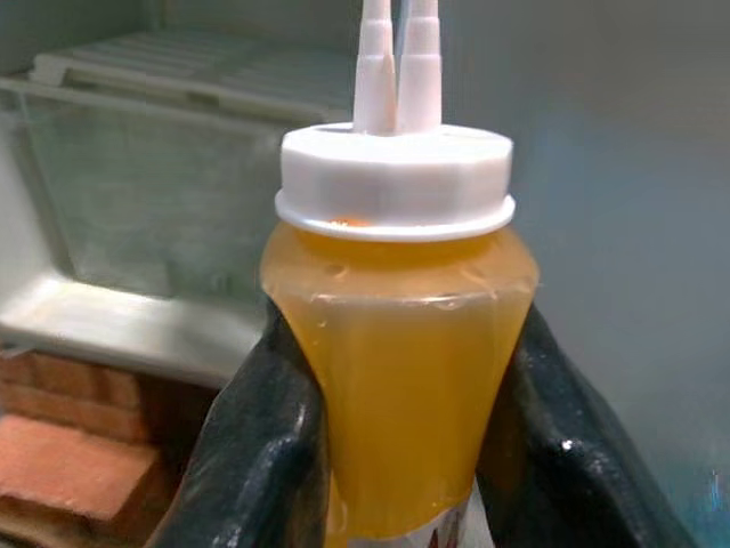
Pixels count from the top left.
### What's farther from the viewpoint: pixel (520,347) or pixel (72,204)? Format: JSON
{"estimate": "pixel (72,204)"}

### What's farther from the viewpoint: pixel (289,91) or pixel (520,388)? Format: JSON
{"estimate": "pixel (289,91)"}

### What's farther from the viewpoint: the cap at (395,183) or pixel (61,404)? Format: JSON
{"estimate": "pixel (61,404)"}

